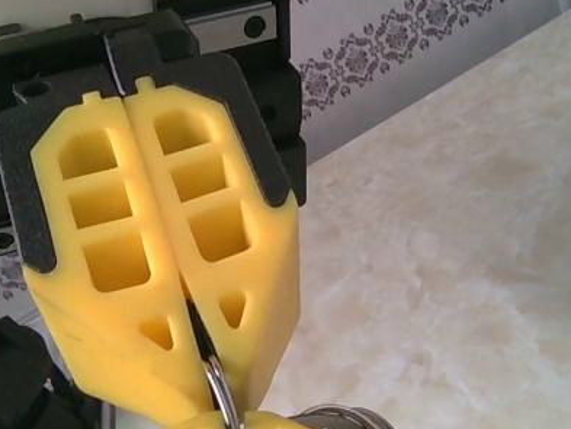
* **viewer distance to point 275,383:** 463 millimeters
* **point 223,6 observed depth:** 148 millimeters
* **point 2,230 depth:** 154 millimeters
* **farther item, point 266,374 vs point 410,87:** Point 410,87
